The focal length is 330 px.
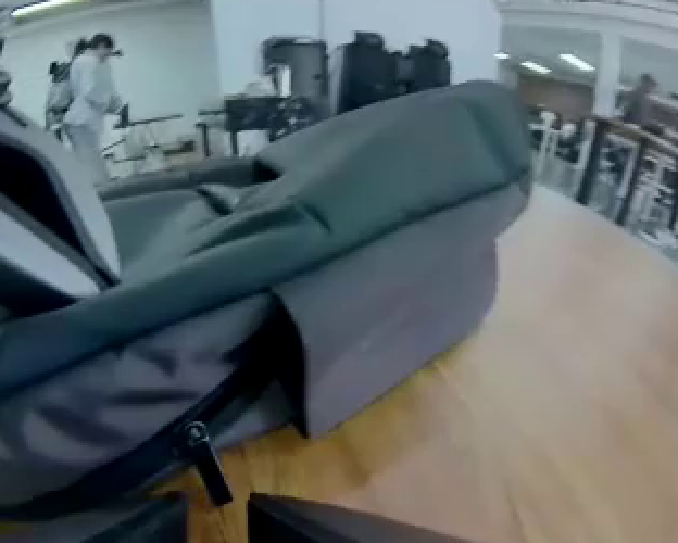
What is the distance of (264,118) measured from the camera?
149.7 cm

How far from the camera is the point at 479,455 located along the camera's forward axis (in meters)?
0.15

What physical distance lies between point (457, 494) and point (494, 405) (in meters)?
0.07

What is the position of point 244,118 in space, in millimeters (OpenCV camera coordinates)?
(-390, -718, 1451)

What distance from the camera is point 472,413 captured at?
0.18 m

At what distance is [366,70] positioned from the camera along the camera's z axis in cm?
312.4

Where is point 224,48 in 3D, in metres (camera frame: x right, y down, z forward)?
(-0.806, -1.935, 2.511)

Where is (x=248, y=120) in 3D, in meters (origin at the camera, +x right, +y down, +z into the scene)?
(-0.373, -0.710, 1.464)

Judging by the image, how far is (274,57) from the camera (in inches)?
110.66

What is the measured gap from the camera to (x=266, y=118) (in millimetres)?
1502

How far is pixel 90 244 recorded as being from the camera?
4.03 inches

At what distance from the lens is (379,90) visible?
322.4cm

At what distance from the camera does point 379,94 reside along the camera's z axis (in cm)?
323.5
